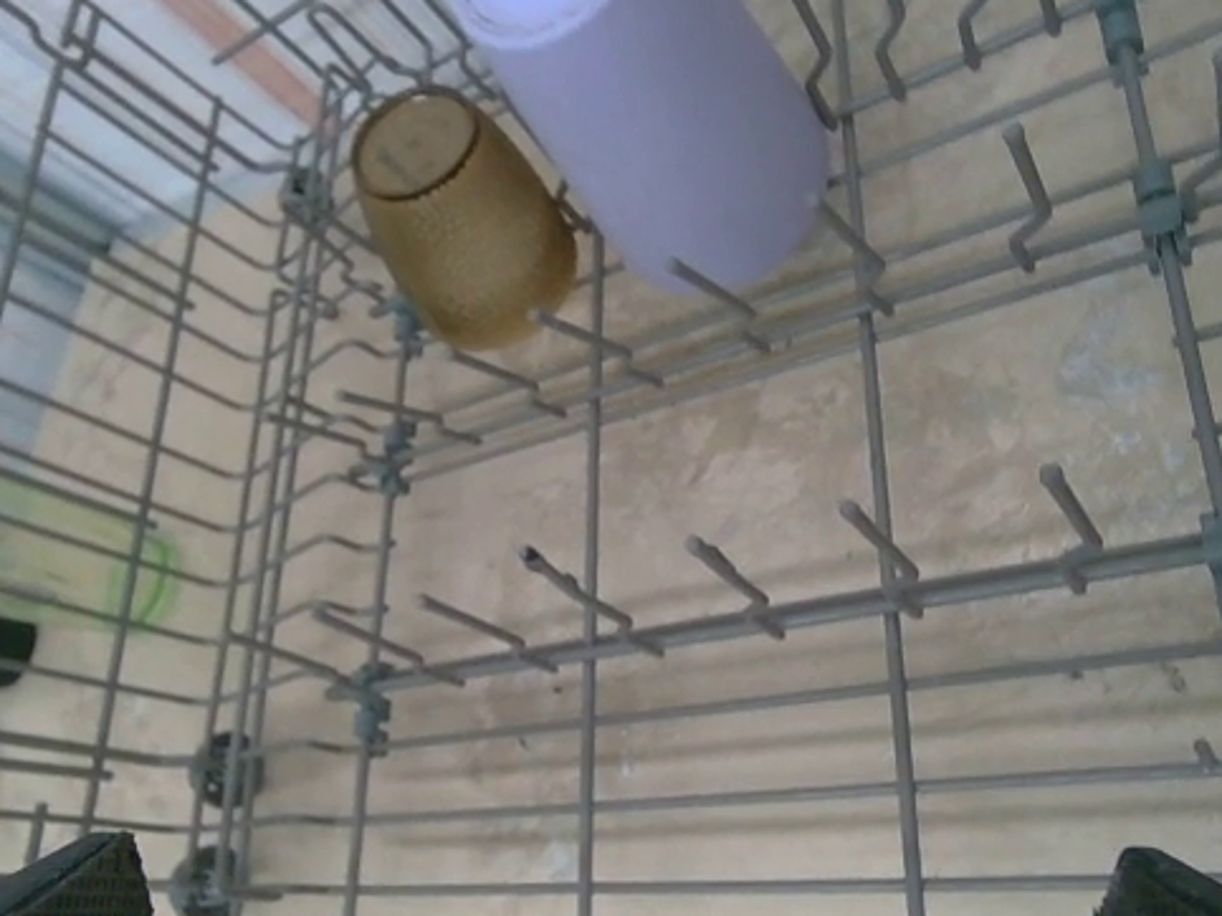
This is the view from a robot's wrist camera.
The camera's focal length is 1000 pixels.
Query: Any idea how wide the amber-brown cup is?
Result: 2.5 inches
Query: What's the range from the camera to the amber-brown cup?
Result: 13.8 inches
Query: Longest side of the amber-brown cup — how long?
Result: 3.7 inches
